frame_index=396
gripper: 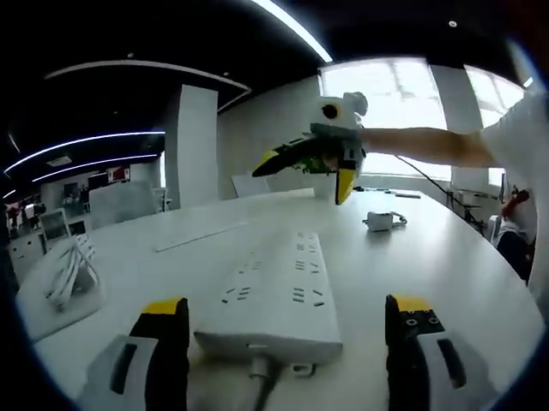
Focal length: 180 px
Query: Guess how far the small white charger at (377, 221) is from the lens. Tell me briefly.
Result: About 32.5 cm.
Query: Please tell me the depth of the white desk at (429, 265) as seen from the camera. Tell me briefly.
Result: About 16.9 cm from the camera.
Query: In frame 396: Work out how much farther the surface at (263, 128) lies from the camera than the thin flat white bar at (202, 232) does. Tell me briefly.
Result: By about 247.6 cm.
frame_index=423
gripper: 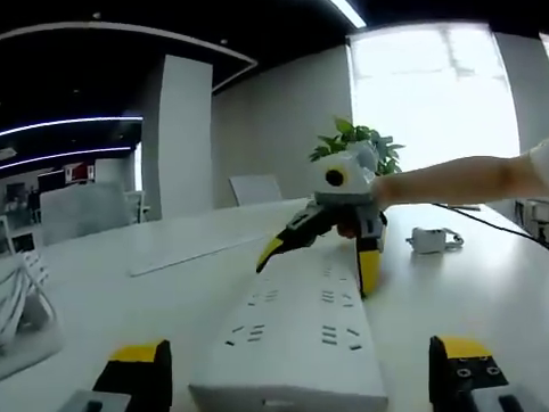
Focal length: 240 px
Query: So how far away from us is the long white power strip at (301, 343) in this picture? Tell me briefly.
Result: Somewhere near 9.9 cm.
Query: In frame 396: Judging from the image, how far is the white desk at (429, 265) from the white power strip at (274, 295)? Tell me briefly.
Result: Straight line: 20.0 cm.
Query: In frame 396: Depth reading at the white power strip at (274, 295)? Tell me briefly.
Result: 11.3 cm, roughly.
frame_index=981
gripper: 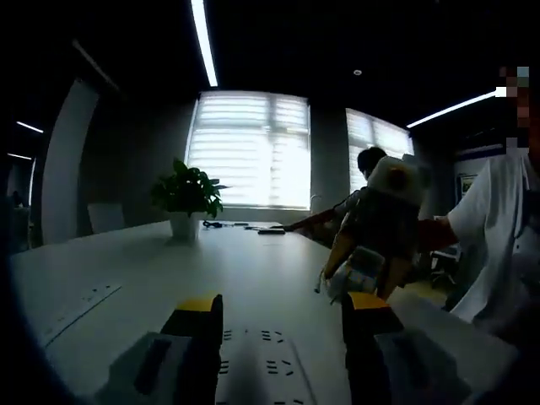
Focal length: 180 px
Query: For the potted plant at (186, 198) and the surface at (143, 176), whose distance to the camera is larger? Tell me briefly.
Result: I think the surface at (143, 176).
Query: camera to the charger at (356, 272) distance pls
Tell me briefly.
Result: Looks like 11.9 cm.
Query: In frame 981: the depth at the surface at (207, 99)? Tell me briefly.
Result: Roughly 214.3 cm from the viewpoint.
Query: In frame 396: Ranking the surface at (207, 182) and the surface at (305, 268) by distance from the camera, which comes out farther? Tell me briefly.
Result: The surface at (207, 182), it's more distant.
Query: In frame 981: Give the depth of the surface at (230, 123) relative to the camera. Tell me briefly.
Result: Approximately 223.2 cm.
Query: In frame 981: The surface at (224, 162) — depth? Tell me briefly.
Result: The surface at (224, 162) sits about 225.7 cm away.
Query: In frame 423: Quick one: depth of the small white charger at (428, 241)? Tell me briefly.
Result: Approximately 30.3 cm.
